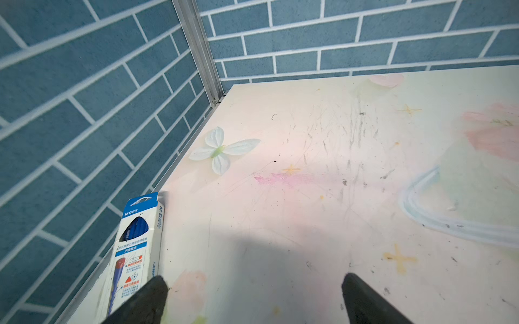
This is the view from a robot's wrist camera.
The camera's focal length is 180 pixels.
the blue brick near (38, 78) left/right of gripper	left
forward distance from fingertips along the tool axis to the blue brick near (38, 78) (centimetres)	15.3
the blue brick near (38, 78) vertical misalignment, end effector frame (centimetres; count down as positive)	-8.6
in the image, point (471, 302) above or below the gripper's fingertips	below
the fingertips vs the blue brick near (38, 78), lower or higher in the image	lower
